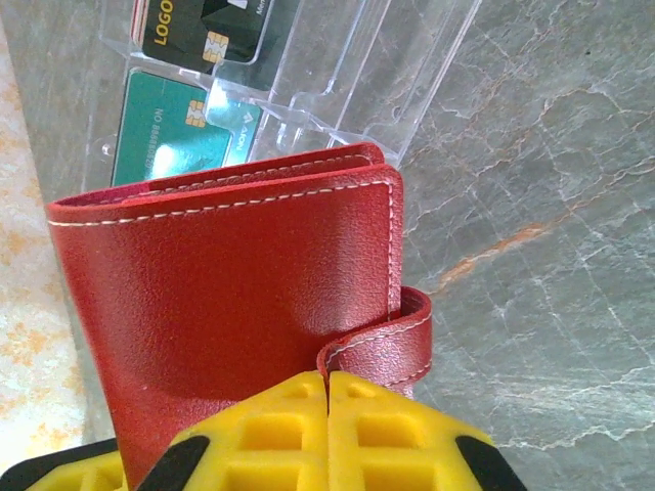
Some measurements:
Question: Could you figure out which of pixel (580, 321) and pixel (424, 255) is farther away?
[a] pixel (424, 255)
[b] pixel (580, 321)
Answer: a

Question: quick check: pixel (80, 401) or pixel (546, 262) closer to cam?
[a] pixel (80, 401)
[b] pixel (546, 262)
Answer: b

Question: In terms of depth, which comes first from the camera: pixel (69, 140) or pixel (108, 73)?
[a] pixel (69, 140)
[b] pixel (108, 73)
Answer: b

